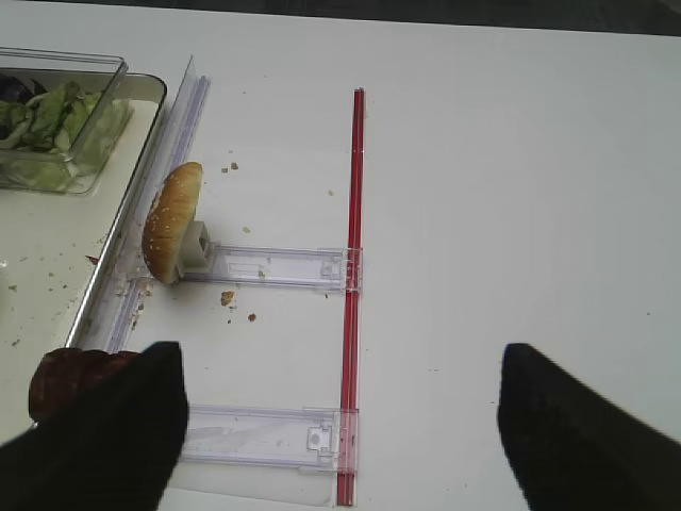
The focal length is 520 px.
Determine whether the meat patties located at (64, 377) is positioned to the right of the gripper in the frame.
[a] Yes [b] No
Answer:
[b] No
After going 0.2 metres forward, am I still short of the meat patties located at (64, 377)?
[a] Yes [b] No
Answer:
[b] No
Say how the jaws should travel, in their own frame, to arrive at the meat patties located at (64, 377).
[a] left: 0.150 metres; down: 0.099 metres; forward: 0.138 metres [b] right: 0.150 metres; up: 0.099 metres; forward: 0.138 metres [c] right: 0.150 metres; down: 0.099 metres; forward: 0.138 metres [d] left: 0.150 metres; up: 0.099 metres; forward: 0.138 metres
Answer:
[a] left: 0.150 metres; down: 0.099 metres; forward: 0.138 metres
